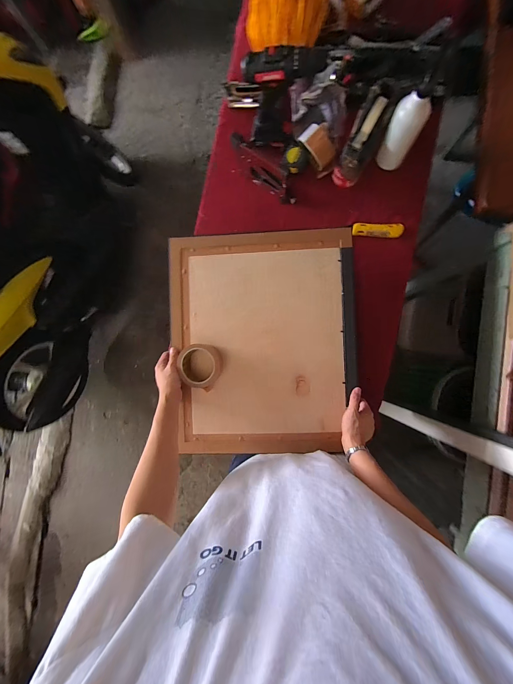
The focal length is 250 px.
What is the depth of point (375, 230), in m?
0.67
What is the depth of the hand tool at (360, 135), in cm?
64.1
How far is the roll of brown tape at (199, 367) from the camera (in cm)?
61.0
